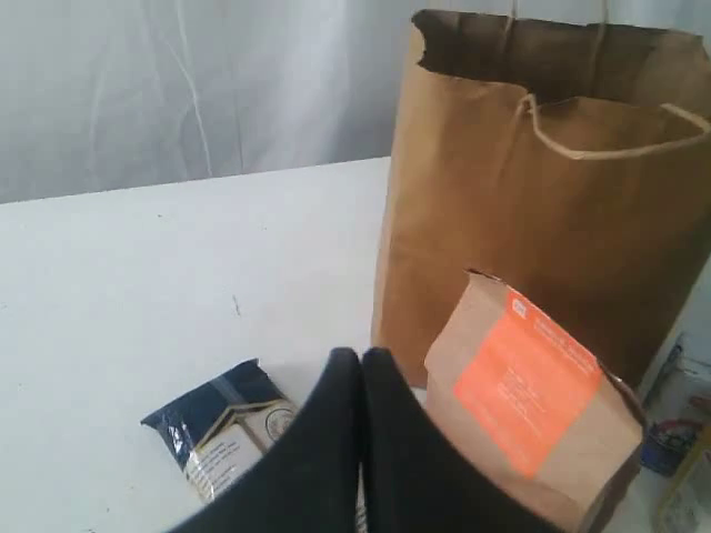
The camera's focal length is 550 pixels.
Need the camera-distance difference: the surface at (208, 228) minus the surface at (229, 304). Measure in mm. 107
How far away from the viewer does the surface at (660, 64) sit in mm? 422
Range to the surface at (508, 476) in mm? 311
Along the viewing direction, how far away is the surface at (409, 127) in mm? 342
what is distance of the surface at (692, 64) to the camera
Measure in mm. 403
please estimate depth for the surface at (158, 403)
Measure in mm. 441
